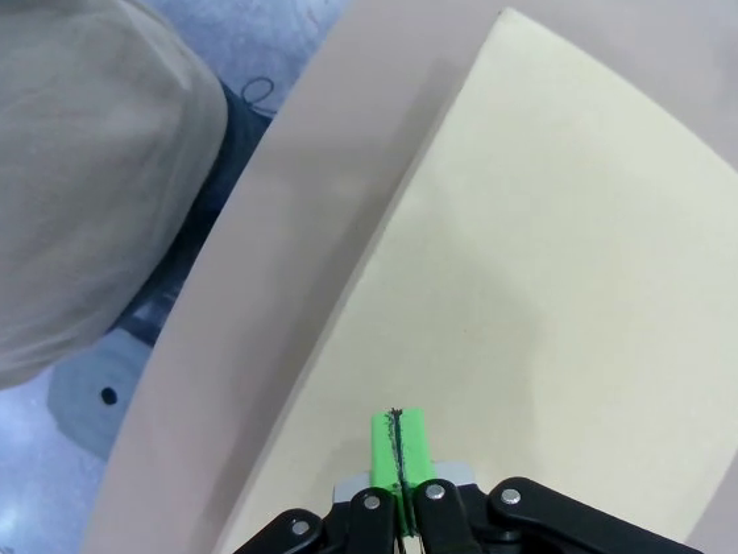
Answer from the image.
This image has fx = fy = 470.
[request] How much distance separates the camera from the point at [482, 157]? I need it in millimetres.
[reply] 169
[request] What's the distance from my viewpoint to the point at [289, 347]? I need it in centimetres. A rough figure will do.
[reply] 28
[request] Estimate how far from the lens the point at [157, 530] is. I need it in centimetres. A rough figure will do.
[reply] 29
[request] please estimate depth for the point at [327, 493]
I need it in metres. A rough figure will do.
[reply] 0.17
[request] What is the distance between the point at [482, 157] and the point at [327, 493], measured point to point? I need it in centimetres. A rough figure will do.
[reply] 14
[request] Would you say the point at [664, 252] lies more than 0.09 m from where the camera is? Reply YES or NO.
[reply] YES
